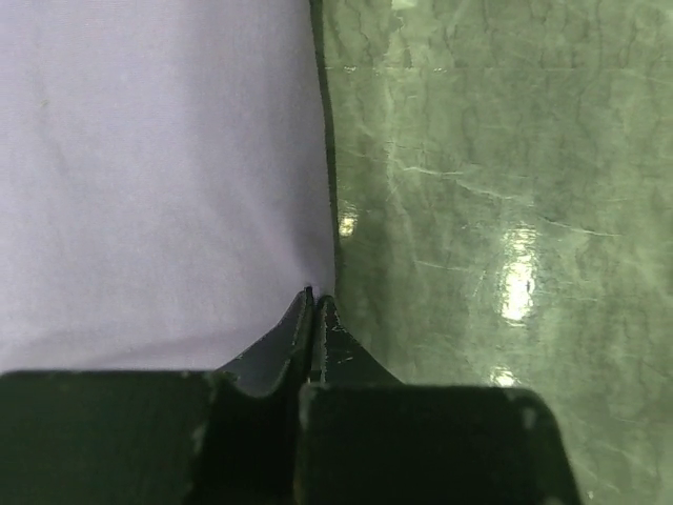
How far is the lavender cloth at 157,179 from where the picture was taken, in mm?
Roughly 164 millimetres.

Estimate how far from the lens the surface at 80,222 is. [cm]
Roughly 17.3 centimetres.

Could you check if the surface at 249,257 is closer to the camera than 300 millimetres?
Yep.

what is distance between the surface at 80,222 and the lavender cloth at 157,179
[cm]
Roughly 4.1 centimetres.

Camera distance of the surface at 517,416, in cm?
Roughly 3.2 centimetres.

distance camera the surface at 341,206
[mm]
Roughly 153 millimetres.

